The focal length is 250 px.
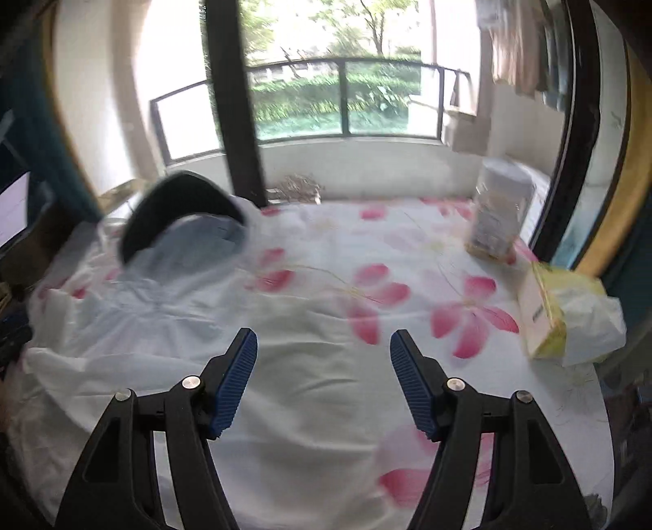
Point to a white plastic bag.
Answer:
(590, 330)

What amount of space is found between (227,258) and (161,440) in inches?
8.34

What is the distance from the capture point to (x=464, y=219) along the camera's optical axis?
321 mm

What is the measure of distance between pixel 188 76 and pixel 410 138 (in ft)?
5.728

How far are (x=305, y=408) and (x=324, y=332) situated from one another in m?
0.066

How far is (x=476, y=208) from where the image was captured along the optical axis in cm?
24.2

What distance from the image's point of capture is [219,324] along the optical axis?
0.692 feet

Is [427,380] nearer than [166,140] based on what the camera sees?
Yes

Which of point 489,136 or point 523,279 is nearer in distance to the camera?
point 523,279

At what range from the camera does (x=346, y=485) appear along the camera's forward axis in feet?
0.361

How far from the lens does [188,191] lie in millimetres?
337

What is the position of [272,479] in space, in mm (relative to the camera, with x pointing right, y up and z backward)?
(-33, -134, -118)

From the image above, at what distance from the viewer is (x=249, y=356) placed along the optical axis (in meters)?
0.105

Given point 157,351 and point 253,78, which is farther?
point 253,78

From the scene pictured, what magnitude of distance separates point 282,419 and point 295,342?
0.208 feet

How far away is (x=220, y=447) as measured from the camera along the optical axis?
0.136 metres

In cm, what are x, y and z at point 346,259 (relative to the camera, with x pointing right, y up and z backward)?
(2.5, 1.2, -28.1)

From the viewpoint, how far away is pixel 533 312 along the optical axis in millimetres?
171
